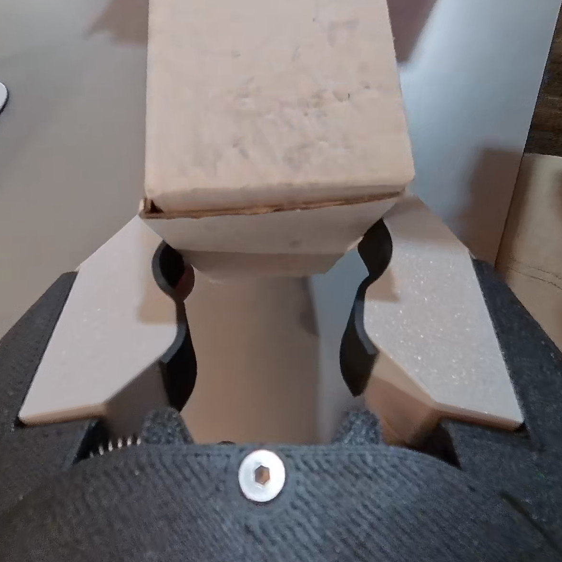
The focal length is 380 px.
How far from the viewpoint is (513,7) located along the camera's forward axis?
0.759ft

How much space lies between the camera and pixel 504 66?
21.8 cm

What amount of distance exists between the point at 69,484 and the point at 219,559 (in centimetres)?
2.1

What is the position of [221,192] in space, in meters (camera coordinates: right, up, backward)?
(-0.011, 0.017, -0.070)

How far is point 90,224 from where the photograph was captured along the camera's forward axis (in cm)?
23.9

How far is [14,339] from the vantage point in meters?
0.074

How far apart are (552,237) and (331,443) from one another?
0.206 m

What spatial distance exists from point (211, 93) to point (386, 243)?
56 mm

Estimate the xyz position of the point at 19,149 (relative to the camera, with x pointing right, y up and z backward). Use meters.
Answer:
(-0.202, 0.103, -0.276)

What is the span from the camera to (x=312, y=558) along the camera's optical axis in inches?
1.96

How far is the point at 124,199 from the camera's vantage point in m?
0.240

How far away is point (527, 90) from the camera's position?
21.0 cm

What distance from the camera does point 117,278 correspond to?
87 millimetres

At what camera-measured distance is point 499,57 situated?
0.725 ft

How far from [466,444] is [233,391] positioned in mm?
139

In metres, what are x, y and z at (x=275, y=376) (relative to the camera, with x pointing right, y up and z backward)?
(-0.003, -0.042, -0.189)
